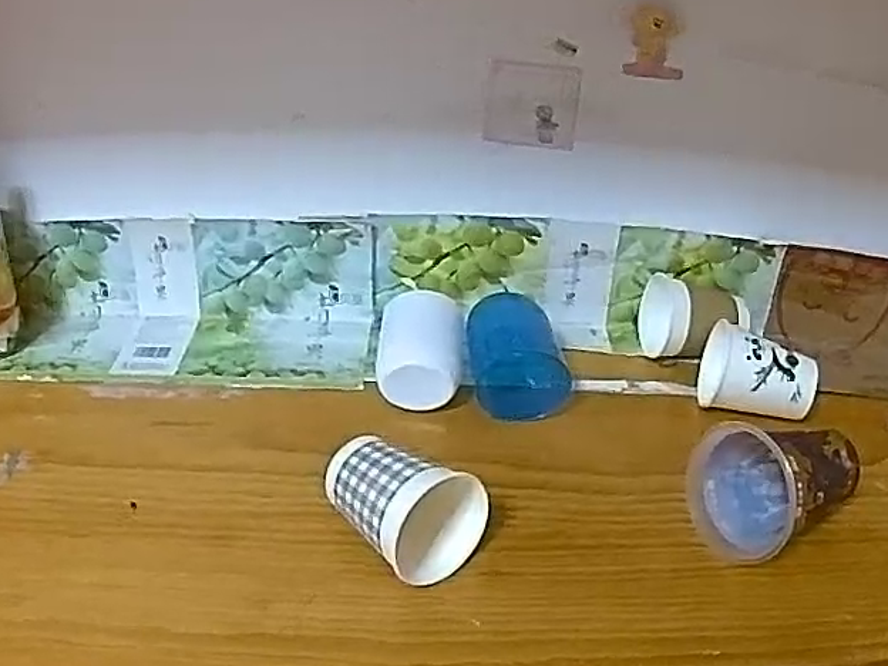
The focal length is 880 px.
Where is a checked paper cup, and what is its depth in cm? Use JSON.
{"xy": [407, 508], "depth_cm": 48.2}
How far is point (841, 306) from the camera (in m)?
0.707
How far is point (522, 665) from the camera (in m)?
0.462
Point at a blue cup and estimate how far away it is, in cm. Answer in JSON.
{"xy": [514, 355], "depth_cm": 64.3}
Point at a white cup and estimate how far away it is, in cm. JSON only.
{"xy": [421, 346], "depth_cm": 63.5}
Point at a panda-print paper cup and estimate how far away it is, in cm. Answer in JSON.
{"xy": [753, 369], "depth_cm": 60.9}
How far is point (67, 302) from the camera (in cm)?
77.0
